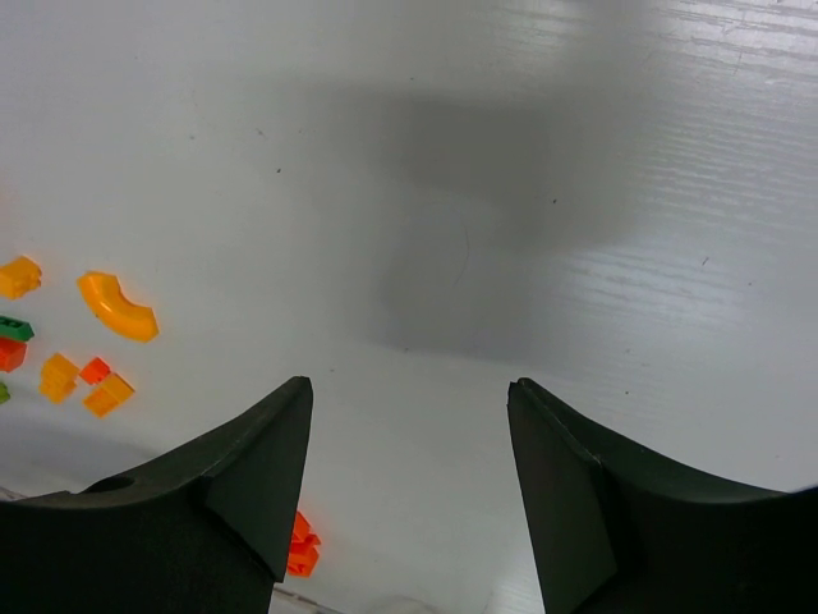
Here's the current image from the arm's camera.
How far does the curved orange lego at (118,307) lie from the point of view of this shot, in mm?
~251 mm

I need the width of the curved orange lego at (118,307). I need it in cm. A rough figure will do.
~2 cm

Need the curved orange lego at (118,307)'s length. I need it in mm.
~44 mm

